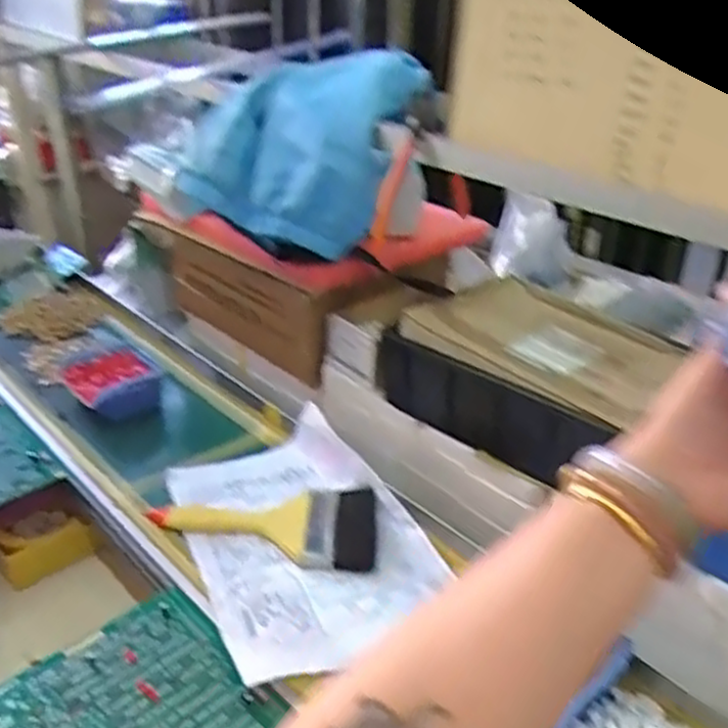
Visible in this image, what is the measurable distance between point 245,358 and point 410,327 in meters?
0.349

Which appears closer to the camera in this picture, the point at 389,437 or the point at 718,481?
the point at 718,481

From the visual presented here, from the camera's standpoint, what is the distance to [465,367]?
701 millimetres

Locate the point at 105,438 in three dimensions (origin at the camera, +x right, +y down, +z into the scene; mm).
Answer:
(-282, 81, 836)

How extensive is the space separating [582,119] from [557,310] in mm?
270

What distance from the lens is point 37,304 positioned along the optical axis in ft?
3.526

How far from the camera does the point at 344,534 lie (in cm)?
70.4

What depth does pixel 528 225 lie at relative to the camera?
1.029 metres

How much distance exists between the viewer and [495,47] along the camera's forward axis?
581mm

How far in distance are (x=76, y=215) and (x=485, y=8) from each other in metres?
1.223

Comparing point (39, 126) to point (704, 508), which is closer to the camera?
point (704, 508)

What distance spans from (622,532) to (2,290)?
1076mm

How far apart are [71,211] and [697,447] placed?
150.9 centimetres

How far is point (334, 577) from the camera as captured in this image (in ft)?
2.219

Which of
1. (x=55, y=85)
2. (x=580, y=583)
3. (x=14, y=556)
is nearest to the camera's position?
(x=580, y=583)

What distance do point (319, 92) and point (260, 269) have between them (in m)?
0.210

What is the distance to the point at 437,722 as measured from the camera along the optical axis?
0.291 meters

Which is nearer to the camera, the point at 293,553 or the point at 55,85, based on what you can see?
the point at 293,553

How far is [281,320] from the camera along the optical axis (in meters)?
0.873

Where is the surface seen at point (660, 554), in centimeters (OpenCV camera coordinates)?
(13.0, 8.4, 33.7)

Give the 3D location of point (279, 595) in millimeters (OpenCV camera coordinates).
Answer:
(-72, 197, 653)

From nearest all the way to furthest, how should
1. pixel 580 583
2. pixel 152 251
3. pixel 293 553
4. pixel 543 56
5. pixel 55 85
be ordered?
pixel 580 583 < pixel 543 56 < pixel 293 553 < pixel 152 251 < pixel 55 85

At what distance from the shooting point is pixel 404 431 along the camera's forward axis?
0.790 meters
